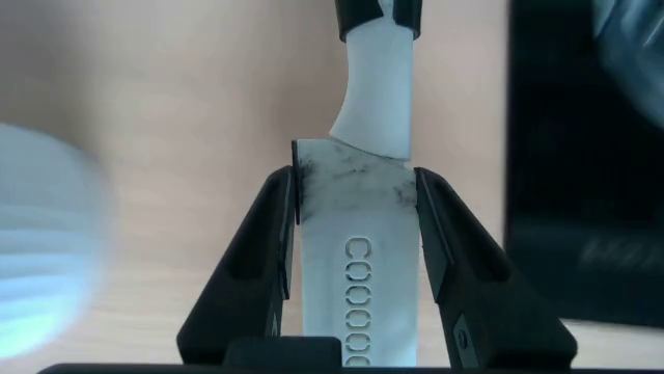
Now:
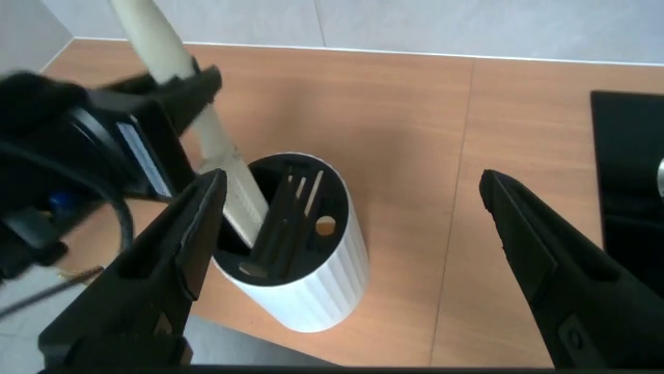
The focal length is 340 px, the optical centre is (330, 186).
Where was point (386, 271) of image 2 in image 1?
[145, 223]
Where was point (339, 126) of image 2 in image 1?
out of view
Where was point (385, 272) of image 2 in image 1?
[143, 225]
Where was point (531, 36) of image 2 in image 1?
out of view
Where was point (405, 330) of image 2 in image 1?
[178, 321]
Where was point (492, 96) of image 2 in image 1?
out of view
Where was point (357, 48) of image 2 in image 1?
out of view
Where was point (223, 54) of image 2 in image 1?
out of view
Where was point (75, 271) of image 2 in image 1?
out of view
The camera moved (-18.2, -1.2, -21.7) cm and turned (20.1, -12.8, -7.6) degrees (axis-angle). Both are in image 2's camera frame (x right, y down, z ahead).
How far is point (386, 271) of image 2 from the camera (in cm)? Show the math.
Same point in image 1: (145, 223)
Lens distortion: small
With the camera's turn undone = (145, 223) rotated by (-20.1, 12.8, 7.6) degrees = (212, 323)
Shift in x = 212 - 386 = -174 px
Pixels from centre = 212 - 330 = -118 px
Depth = (focal length × move right - pixels from centre × move ahead) / shift = (340 × (-18.2) - (-118) × (-21.7)) / (-174) = (-6188 - 2560.6) / (-174) = -8748.6 / (-174) = 50.3 cm
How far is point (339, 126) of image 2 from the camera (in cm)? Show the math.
Same point in image 1: out of view, so can't triangulate
Depth by eye ≈ 67.7 cm
